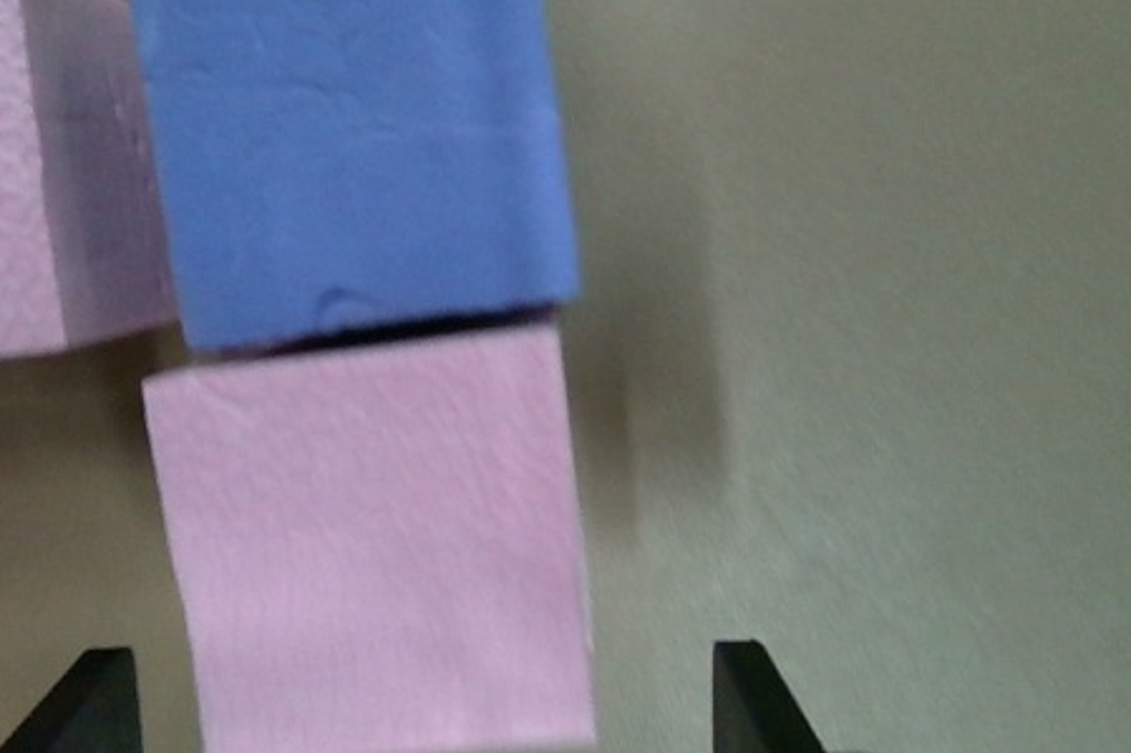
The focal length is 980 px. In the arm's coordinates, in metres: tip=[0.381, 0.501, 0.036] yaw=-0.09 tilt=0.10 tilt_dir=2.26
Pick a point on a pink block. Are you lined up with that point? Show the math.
Pink block: at (374, 537)
Spot straight below the gripper: (428, 655)
Offset right in the image ≈ -0.005 m
Offset up in the image ≈ 0.028 m
Image right, in the arm's axes = (cos(yaw), sin(yaw)) = (cos(-0.09), sin(-0.09)) = (0.996, -0.090)
Image up, in the arm's axes = (-sin(yaw), cos(yaw)) = (0.090, 0.996)
Move = offset right × image right + offset up × image up = -0.005 × (0.996, -0.090) + 0.028 × (0.090, 0.996) = (-0.002, 0.028) m
New position = tip + move = (0.381, 0.501) + (-0.002, 0.028) = (0.379, 0.529) m
Length of the move = √((-0.002)² + 0.028²) = 0.028 m
Lined up (within 0.02 m)? 0.028 ≥ 0.02, so no
